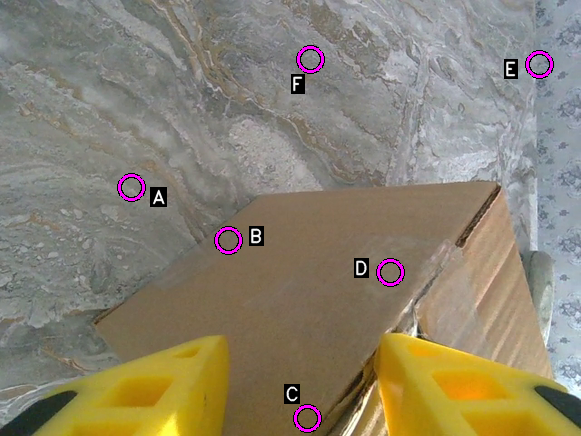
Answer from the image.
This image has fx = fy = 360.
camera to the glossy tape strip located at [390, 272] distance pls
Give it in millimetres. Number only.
115
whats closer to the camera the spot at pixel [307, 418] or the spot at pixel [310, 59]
spot at pixel [307, 418]
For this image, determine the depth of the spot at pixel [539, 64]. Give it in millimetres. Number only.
613
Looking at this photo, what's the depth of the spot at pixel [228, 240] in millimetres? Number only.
207
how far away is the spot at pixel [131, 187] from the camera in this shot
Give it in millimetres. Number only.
204
